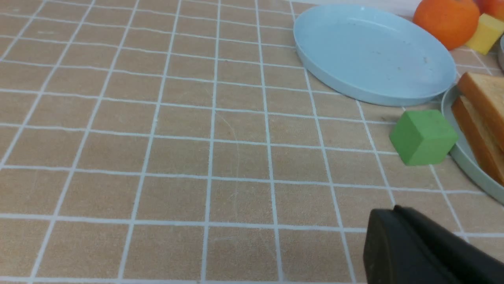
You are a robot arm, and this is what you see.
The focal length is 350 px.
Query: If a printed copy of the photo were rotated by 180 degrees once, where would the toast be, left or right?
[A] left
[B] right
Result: A
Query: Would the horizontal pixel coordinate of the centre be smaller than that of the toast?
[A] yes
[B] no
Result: A
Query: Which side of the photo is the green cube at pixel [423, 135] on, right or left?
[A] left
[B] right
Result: B
